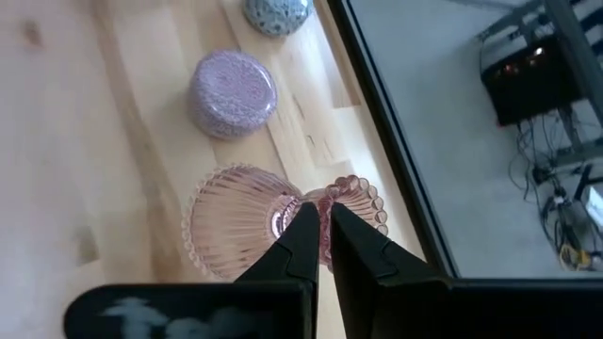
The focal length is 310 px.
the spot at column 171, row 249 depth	0.206 m
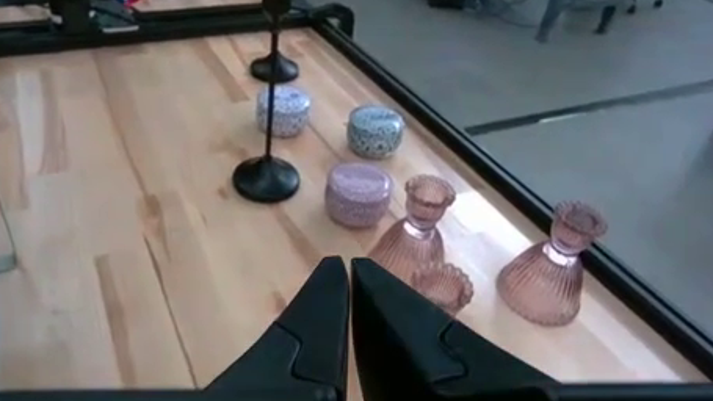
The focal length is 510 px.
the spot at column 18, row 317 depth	0.355 m
